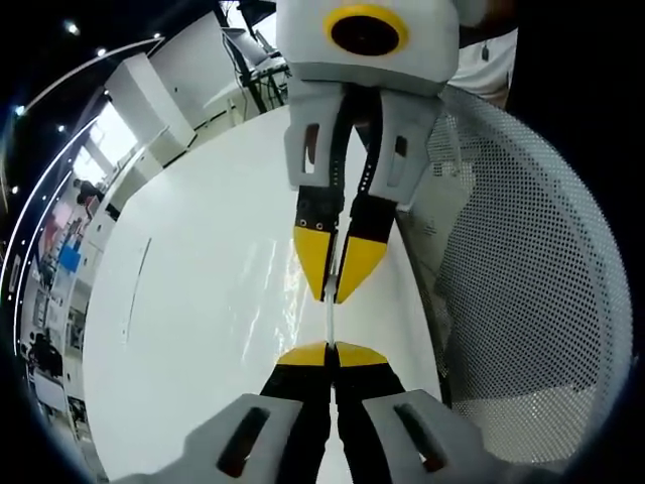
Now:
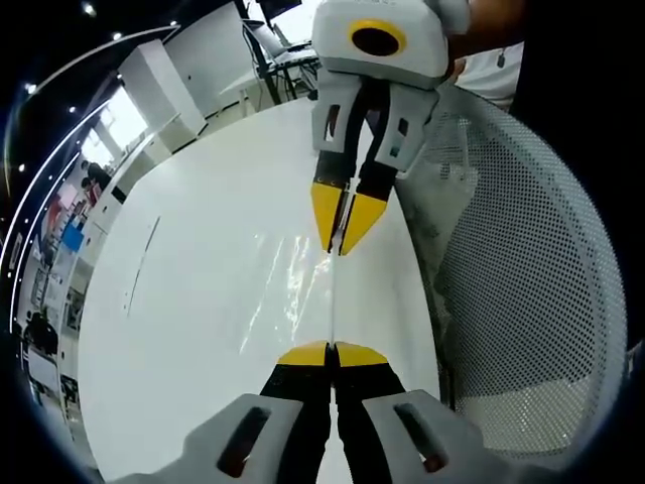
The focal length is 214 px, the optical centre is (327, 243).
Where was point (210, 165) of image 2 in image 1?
[199, 179]
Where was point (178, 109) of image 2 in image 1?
[167, 122]
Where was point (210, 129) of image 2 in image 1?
[199, 140]
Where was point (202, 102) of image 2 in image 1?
[189, 113]
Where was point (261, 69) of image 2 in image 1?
[244, 77]
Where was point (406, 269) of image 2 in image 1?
[402, 274]
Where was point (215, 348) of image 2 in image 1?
[216, 364]
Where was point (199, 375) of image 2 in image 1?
[202, 392]
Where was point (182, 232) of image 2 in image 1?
[176, 248]
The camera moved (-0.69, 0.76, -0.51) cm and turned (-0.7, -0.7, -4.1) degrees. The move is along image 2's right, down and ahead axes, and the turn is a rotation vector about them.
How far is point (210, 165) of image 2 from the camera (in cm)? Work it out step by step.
Match in image 1: (199, 179)
Lens distortion: too large to triangulate
Estimated depth ≈ 52.2 cm
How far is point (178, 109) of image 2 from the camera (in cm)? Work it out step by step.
Match in image 1: (167, 122)
Lens distortion: too large to triangulate
Estimated depth ≈ 261.7 cm
